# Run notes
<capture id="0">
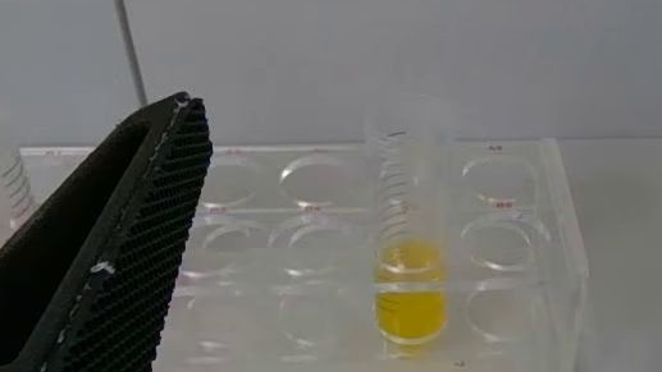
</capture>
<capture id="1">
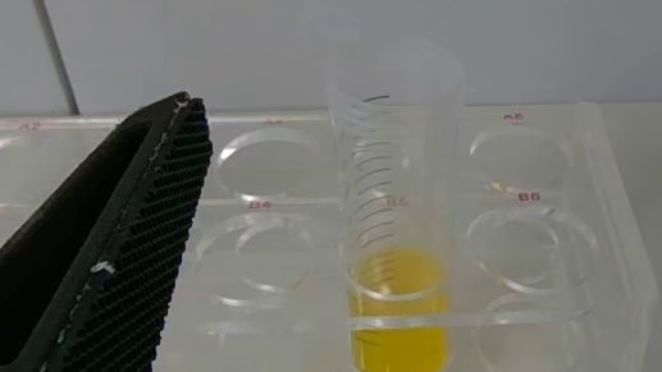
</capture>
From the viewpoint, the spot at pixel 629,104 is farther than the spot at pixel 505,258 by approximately 10.8 cm.
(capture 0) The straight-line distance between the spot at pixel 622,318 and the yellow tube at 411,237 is 11.4 cm.
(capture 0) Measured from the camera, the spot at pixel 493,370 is 33.7 cm away.
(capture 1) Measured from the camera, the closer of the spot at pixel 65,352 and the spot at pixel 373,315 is the spot at pixel 65,352.
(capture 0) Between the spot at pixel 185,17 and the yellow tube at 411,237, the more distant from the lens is the spot at pixel 185,17.
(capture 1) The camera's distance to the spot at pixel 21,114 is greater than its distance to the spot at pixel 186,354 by 12.3 cm.
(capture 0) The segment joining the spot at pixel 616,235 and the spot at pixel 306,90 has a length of 17.9 cm.
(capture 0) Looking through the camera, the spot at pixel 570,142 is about 45.8 cm away.
